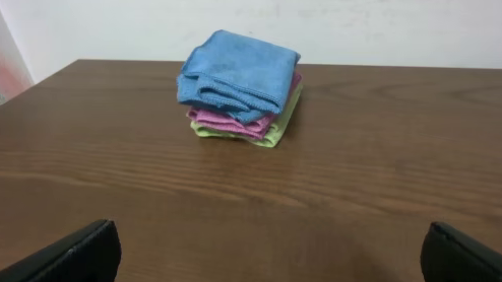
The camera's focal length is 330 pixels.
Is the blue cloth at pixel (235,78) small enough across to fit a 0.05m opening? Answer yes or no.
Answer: no
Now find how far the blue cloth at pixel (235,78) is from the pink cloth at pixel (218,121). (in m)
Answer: 0.056
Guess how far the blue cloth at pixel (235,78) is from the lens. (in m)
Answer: 0.378
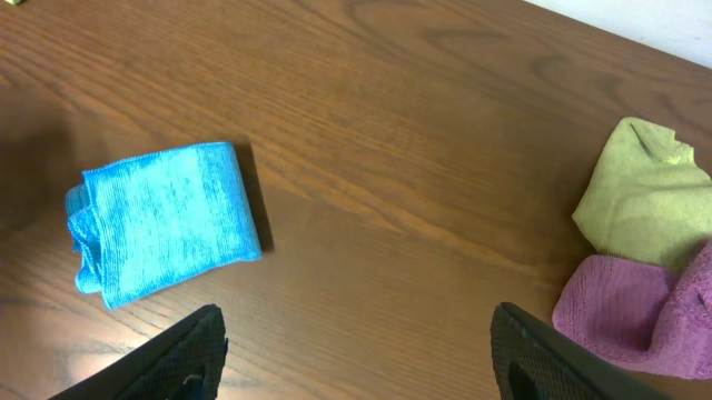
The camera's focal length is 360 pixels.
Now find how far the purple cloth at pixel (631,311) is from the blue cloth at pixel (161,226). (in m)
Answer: 0.453
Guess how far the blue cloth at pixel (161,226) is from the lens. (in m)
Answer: 0.319
